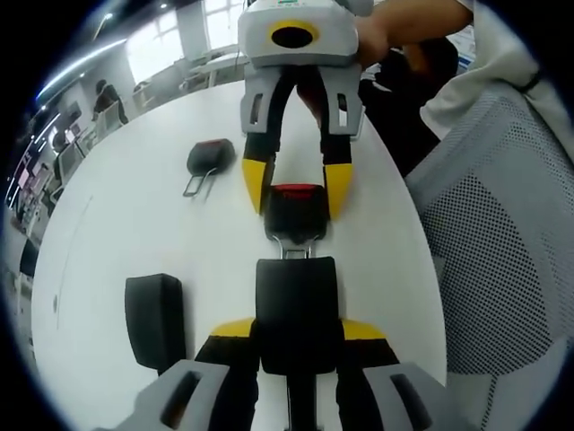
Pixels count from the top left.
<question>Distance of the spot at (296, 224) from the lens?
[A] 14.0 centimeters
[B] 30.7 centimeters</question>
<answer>[A] 14.0 centimeters</answer>
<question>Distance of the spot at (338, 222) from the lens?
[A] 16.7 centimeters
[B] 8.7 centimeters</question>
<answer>[A] 16.7 centimeters</answer>
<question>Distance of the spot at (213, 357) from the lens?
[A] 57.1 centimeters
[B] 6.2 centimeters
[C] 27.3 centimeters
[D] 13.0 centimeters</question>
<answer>[B] 6.2 centimeters</answer>
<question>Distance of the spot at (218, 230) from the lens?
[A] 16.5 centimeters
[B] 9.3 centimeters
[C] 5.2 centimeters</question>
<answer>[A] 16.5 centimeters</answer>
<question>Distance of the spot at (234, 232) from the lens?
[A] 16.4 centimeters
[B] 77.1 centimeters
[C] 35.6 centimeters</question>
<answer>[A] 16.4 centimeters</answer>
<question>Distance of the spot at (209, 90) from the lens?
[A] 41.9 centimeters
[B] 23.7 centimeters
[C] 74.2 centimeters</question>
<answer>[A] 41.9 centimeters</answer>
